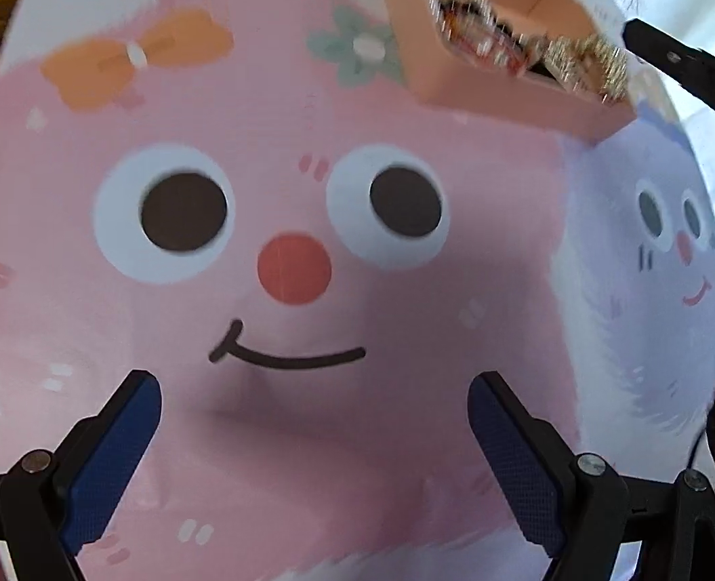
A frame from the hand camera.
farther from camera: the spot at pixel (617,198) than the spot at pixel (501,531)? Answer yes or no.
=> Yes
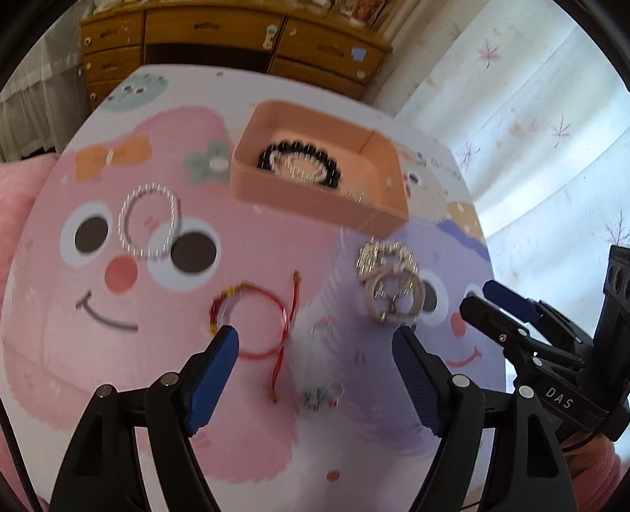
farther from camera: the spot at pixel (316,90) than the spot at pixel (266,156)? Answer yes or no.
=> Yes
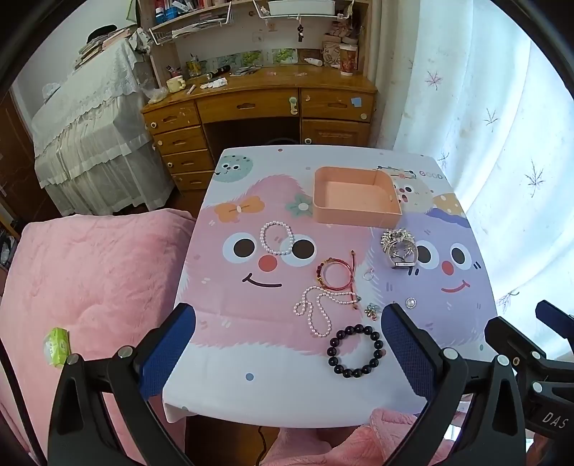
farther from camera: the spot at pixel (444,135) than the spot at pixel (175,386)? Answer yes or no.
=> Yes
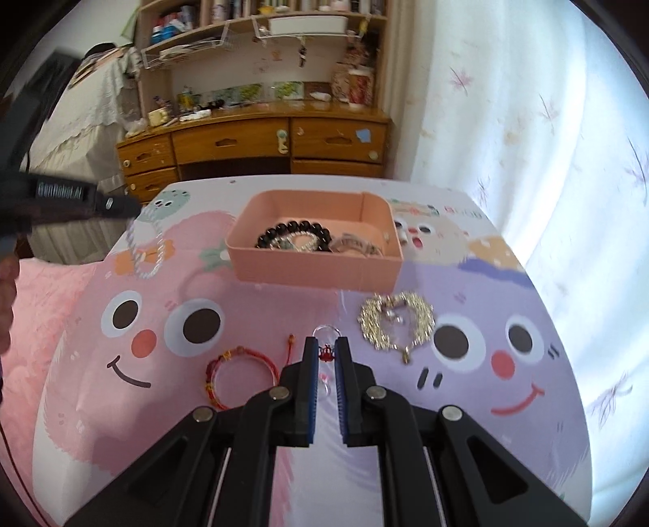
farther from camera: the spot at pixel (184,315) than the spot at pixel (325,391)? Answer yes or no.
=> Yes
